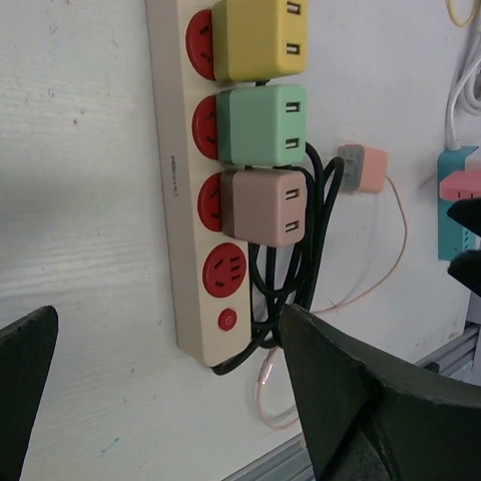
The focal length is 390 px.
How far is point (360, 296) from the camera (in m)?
0.432
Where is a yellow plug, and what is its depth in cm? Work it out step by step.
Pixel: (259, 34)
Edge pixels: (213, 41), (306, 41)
Size in pixels = 306 - 213 = 93 px
True size ≈ 4.8 cm
Distance = focal length × true size / size in pixels = 390 × 4.8 / 93 = 20.1 cm
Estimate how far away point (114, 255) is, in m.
0.237
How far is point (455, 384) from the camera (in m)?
0.076
